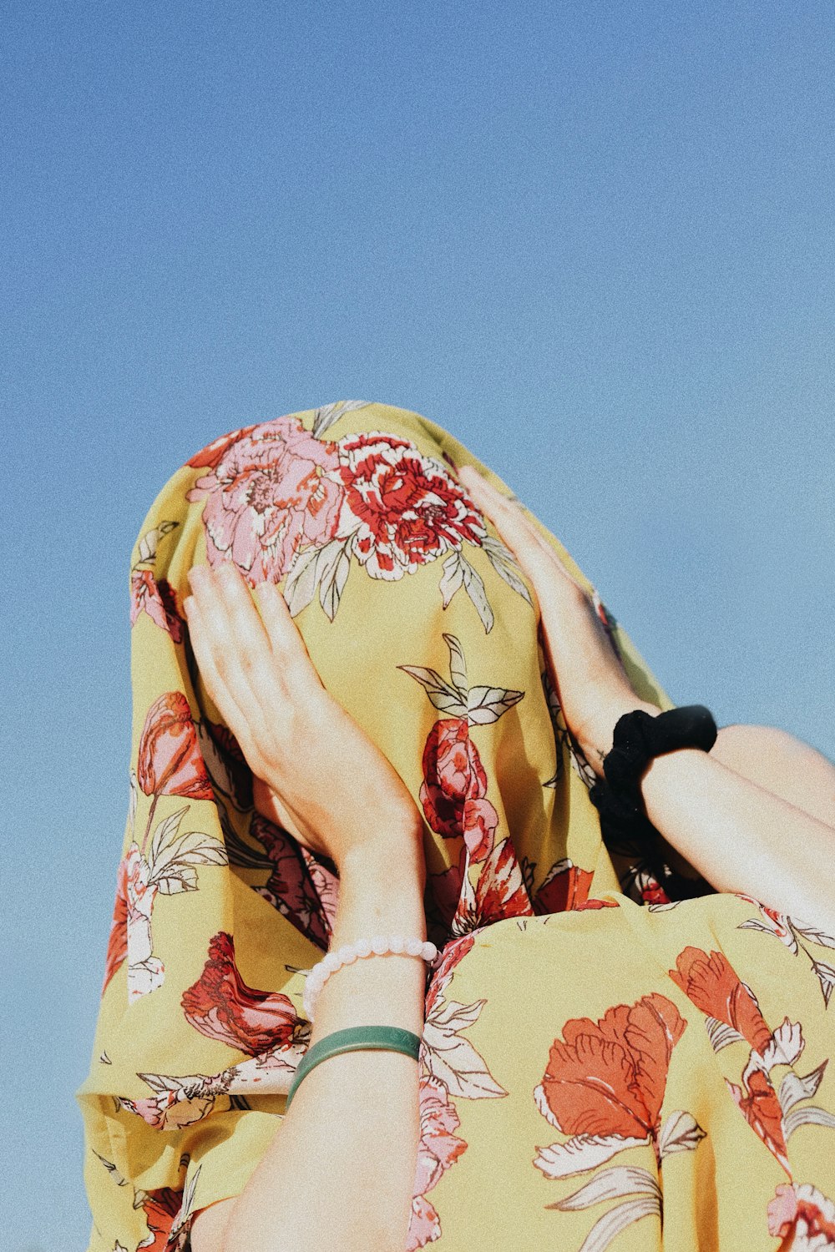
A straight line from the green bangle bracelet @ (356, 1044) to the white beaded bracelet @ (360, 953) would be 56 mm long.
The depth of the black scrunchie is 995 mm.
Looking through the camera, the white beaded bracelet @ (360, 953) is about 922 mm away.
From the lens, the spot at (346, 490) is about 1034 mm away.
In this image, the depth of the green bangle bracelet @ (356, 1044) is roughly 879 mm.
The z-distance from the camera to the spot at (579, 953) is 861 mm.
Of the spot at (753, 1016) and the spot at (417, 759), nearest the camera position is the spot at (753, 1016).
